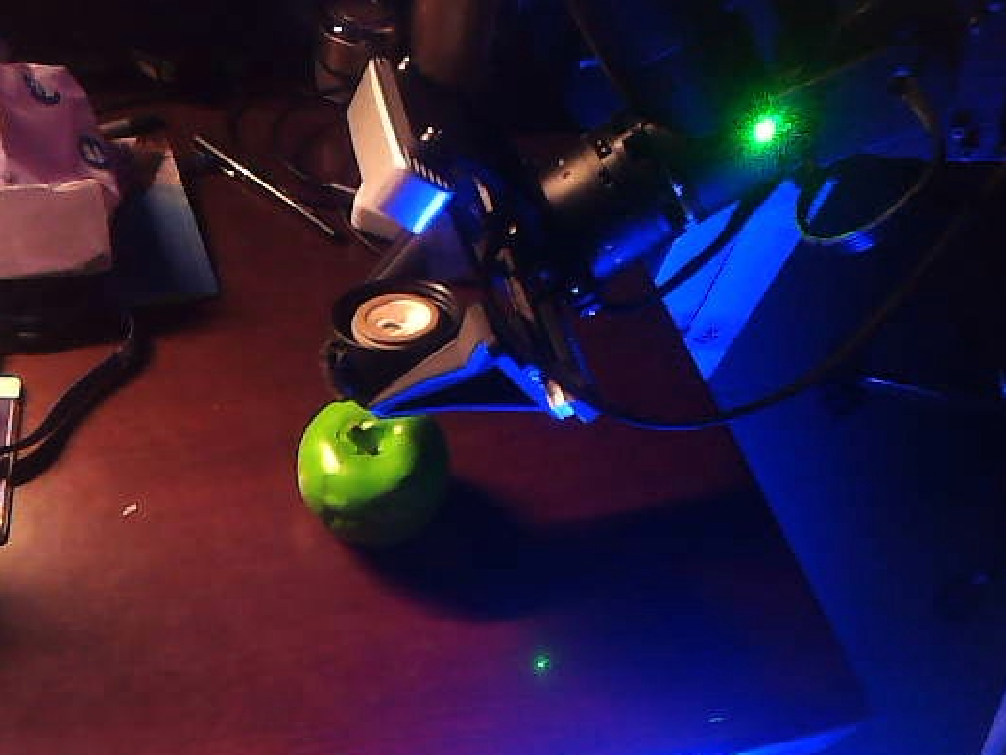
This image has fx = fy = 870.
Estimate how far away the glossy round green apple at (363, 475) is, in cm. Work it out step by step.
True size ≈ 7.9 cm
Endpoints: (296, 461), (445, 492)
Apparent size = √((445 - 296)² + (492 - 461)²) = 152 px
Depth = focal length · true size / apparent size = 870 · 7.9 / 152 = 45.2 cm
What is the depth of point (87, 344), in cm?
53.8
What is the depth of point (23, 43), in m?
0.677
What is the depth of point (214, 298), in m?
0.576
